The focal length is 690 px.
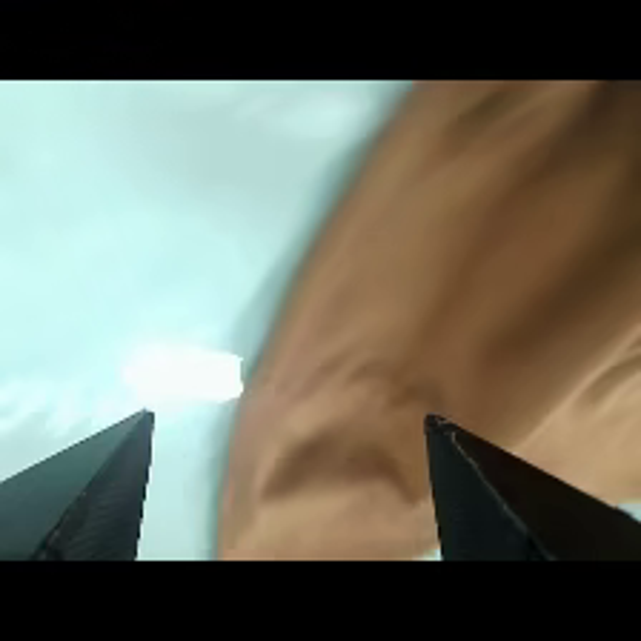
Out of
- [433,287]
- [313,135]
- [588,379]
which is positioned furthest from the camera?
[588,379]

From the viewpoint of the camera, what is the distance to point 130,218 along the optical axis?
7.90 inches

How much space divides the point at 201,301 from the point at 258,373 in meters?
0.044

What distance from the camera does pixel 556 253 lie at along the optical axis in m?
0.299

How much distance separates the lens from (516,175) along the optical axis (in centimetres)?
26.2

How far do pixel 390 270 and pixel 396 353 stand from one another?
4.4cm

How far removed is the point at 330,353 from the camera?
27.1 cm

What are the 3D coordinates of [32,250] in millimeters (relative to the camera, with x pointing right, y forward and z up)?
(-75, 194, 23)

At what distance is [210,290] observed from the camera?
0.228 metres

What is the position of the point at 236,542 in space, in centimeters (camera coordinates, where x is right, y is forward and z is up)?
(-2.9, 31.8, -9.8)

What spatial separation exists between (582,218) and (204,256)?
17.1 cm

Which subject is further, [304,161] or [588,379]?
[588,379]

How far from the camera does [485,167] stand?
9.92 inches

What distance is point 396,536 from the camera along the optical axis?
386mm

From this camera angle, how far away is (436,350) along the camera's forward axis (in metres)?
0.301

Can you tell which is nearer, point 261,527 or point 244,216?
point 244,216

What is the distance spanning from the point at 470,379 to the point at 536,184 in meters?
0.099

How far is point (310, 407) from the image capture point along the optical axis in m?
0.285

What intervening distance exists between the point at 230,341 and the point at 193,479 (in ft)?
0.225

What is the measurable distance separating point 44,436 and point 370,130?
148mm

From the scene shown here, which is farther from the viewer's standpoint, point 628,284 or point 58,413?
point 628,284

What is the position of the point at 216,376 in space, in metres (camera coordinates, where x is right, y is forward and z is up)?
(-0.030, 0.250, -0.016)

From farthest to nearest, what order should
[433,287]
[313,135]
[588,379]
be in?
[588,379], [433,287], [313,135]
